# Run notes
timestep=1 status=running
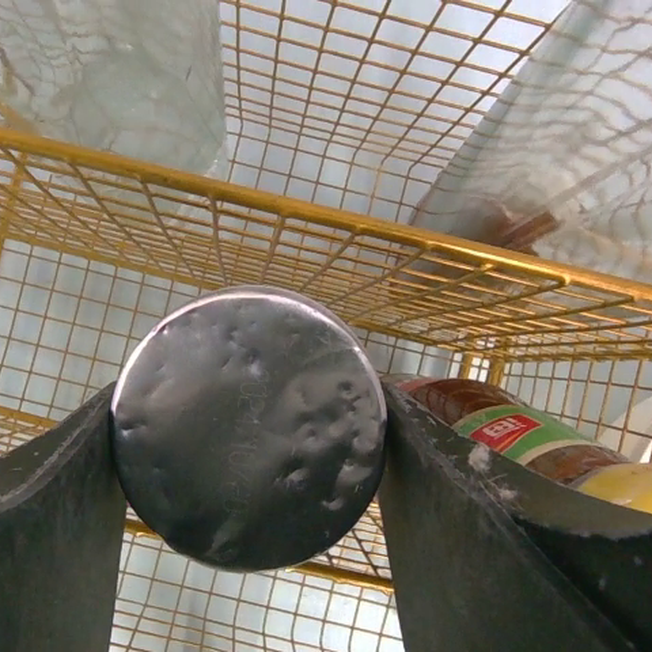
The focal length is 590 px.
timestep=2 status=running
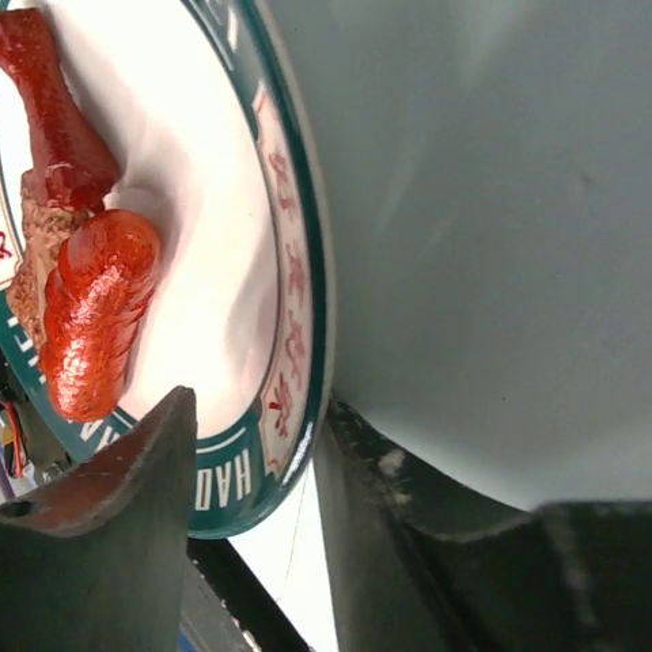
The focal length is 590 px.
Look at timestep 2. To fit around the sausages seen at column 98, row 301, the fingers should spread 28 millimetres.
